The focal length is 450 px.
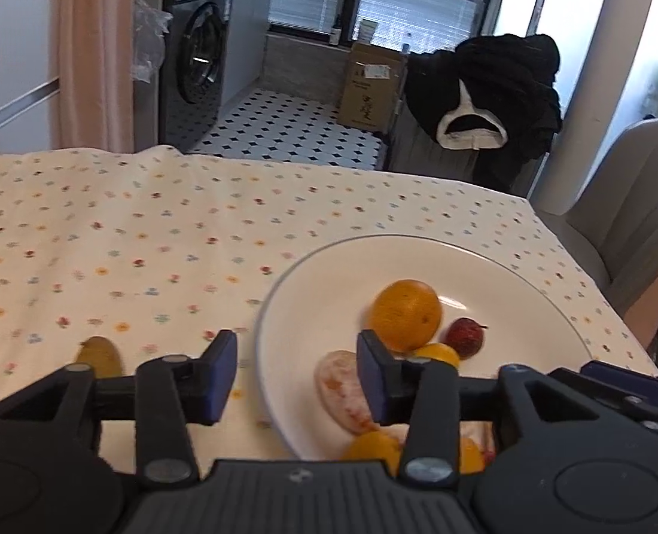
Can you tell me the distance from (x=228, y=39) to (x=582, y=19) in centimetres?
150.3

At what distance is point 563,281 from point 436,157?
814 millimetres

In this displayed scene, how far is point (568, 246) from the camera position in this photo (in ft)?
3.361

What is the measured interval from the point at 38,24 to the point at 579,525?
1.102 meters

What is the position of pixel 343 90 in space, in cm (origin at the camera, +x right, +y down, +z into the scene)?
(8.4, -94.4, 226.4)

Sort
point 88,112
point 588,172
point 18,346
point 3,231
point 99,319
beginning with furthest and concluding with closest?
point 588,172 → point 88,112 → point 3,231 → point 99,319 → point 18,346

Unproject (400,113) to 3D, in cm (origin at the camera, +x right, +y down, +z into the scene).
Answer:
(19.9, -41.5, 115.3)

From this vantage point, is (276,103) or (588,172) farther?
(276,103)

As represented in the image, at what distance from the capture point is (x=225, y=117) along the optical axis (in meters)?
2.155

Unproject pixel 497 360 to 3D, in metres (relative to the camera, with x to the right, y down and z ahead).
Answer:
(0.109, 0.061, 0.268)

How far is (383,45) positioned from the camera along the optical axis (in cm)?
241.3

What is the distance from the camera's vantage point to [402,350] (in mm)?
250

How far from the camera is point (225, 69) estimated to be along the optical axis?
77.05 inches

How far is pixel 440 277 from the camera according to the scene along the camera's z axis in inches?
11.56

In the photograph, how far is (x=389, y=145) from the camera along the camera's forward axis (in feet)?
3.993

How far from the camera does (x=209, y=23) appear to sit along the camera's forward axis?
5.088 ft

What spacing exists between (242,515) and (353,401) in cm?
16.0

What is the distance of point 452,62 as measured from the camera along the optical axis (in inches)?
40.07

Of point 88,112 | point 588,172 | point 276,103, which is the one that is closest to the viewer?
point 88,112

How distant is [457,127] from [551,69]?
337mm

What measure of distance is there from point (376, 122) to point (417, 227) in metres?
2.082

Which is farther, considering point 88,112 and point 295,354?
point 88,112

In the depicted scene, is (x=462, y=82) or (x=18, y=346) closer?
(x=18, y=346)
